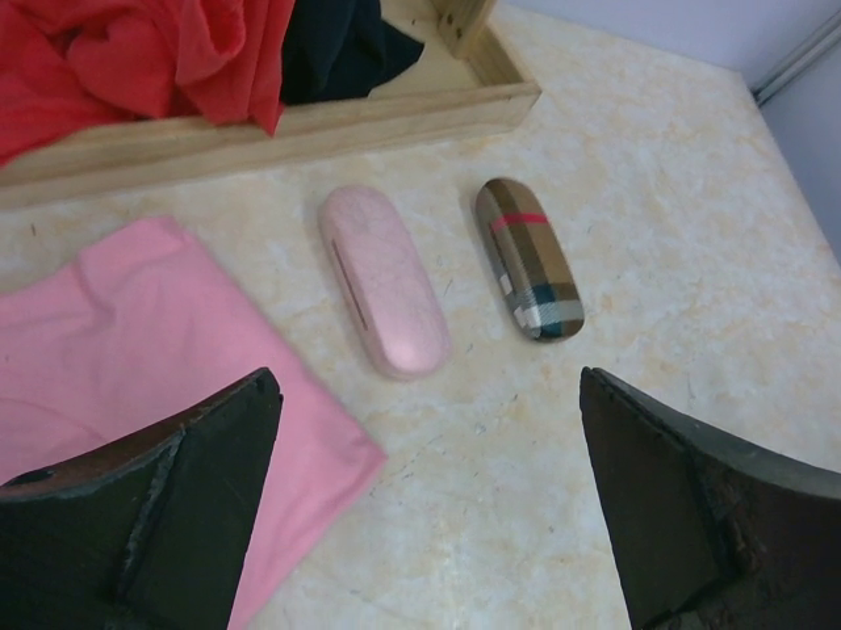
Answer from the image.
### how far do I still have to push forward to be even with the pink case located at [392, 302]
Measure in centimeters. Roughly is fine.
About 16 cm along the axis.

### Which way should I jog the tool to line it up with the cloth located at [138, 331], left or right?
The cloth located at [138, 331]? left.

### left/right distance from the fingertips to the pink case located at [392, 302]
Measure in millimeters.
Maybe 27 mm to the left.

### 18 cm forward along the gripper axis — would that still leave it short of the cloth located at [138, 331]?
No.

